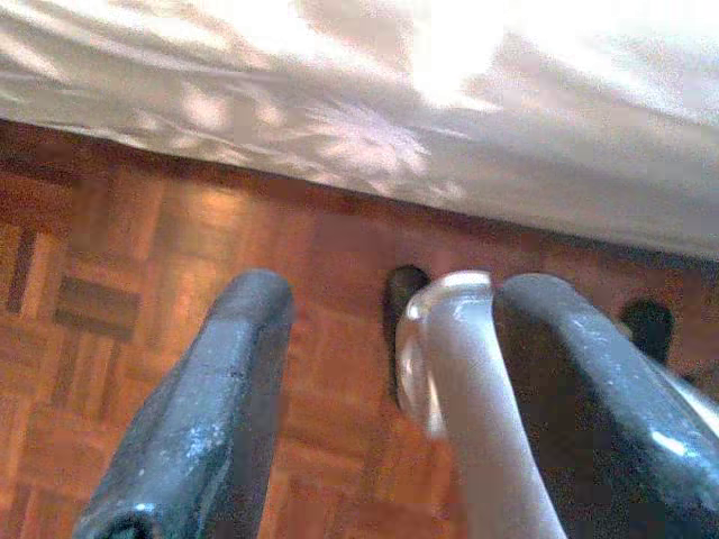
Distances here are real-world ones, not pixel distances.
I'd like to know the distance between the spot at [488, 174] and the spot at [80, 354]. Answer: 0.70 m.
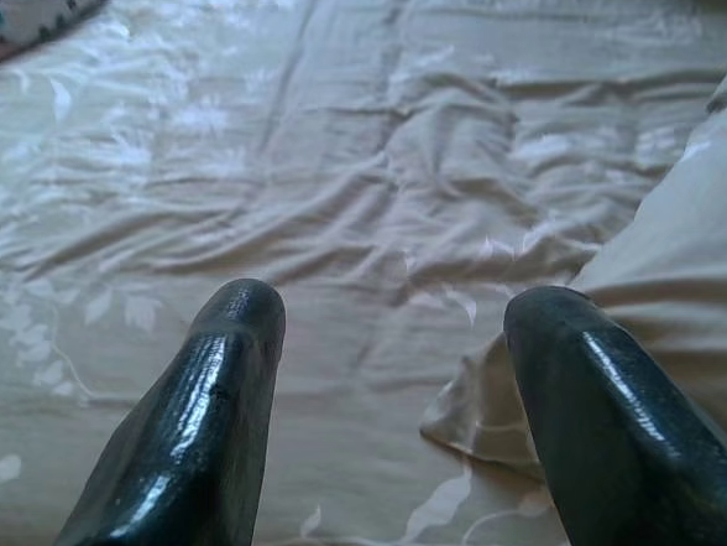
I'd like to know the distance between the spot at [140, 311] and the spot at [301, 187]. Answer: 0.21 m.
